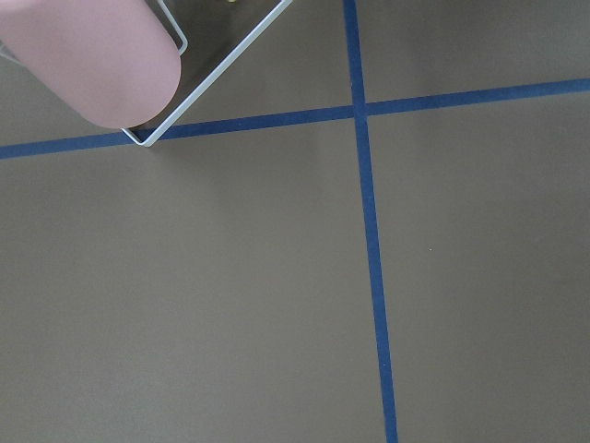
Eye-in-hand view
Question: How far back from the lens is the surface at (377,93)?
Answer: 0.333 m

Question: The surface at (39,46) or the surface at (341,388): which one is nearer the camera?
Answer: the surface at (39,46)

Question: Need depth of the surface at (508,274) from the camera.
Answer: 0.341 m

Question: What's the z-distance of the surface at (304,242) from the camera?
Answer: 0.343 m

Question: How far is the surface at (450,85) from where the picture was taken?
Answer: 0.332 m

